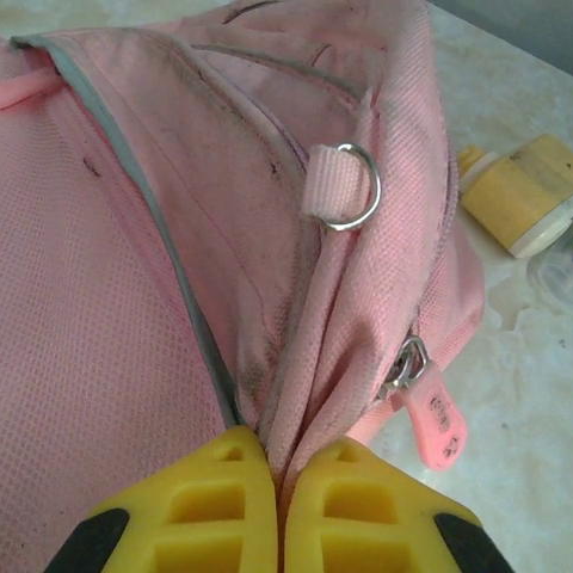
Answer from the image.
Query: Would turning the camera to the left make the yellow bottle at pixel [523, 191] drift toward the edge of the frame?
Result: Yes
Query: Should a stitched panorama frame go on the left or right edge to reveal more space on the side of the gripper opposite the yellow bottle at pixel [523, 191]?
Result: Left
